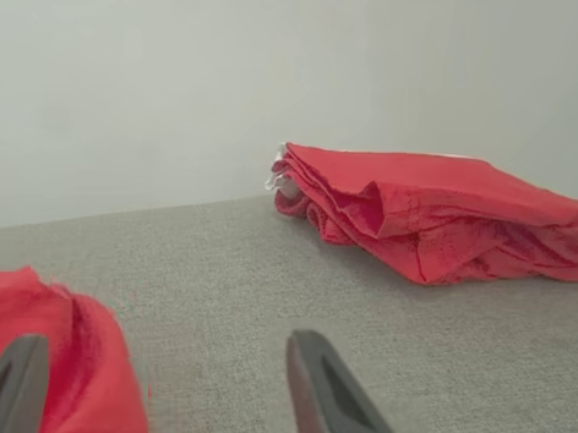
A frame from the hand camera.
**Question:** What's the depth to the point at (350, 173)? (in cm)
**Answer:** approximately 34.4 centimeters

**Question:** What's the depth to the point at (521, 89)? (in cm)
**Answer:** approximately 66.2 centimeters

**Question:** What's the depth to the point at (200, 307)? (in cm)
**Answer:** approximately 29.9 centimeters

**Question:** What's the depth to the point at (201, 181)? (in cm)
**Answer:** approximately 60.7 centimeters

**Question:** What's the depth to the point at (69, 224)? (in cm)
**Answer:** approximately 41.1 centimeters

